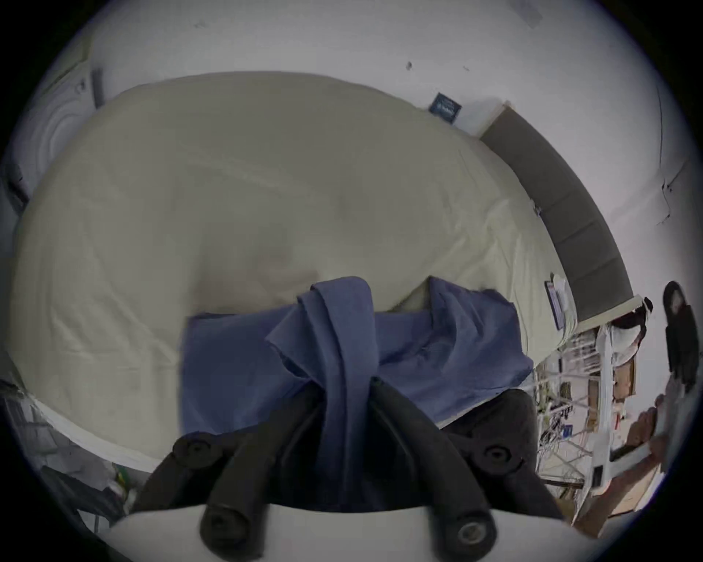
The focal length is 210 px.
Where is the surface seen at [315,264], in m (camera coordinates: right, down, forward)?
(-0.039, -0.019, 0.218)

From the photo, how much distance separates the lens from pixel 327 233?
9.38 inches

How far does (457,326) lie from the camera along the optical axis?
22.5cm

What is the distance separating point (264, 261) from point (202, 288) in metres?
0.07

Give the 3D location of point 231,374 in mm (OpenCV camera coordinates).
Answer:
(-94, 72, 134)

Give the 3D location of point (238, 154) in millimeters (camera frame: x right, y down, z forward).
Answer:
(-165, -185, 236)

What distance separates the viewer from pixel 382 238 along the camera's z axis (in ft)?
0.88

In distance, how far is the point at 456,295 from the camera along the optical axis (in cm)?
26.3

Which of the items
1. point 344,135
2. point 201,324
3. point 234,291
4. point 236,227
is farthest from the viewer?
point 344,135

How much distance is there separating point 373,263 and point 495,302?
0.717 feet

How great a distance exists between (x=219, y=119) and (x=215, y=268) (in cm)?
32.1

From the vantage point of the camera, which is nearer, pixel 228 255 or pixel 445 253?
pixel 228 255

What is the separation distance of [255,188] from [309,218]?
0.271 ft

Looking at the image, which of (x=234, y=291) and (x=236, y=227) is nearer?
(x=234, y=291)

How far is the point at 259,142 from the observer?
10.22 inches

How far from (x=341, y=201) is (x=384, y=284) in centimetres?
12.6

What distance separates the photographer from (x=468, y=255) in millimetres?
330

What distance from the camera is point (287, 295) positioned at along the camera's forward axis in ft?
0.64

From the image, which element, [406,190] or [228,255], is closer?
[228,255]

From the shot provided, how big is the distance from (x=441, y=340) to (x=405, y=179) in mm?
286

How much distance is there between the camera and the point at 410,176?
1.171 feet

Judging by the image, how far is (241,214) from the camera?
207mm

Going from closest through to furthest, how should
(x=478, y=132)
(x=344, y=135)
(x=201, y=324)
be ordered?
(x=201, y=324), (x=344, y=135), (x=478, y=132)
